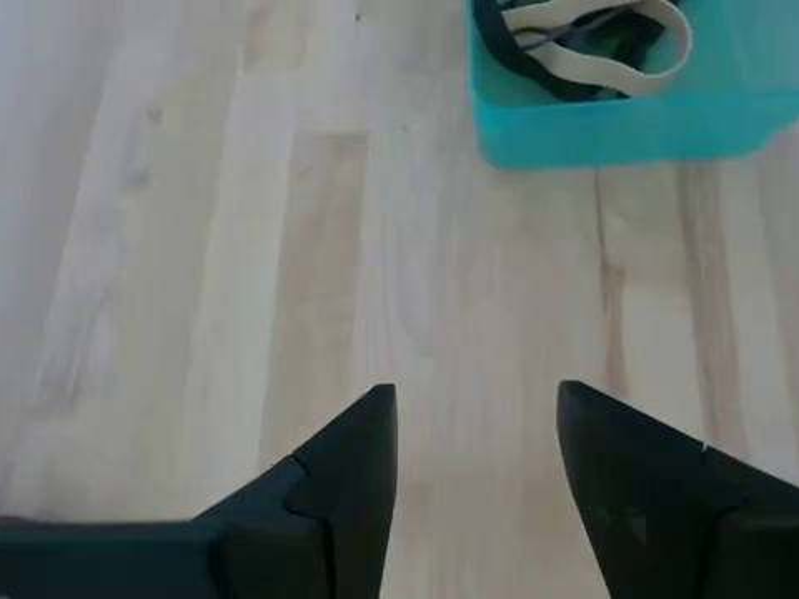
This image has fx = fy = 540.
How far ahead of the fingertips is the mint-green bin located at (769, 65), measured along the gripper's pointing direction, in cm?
25.1 cm.
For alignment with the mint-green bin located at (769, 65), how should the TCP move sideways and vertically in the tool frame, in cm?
19.4 cm to the right and 8.1 cm up.
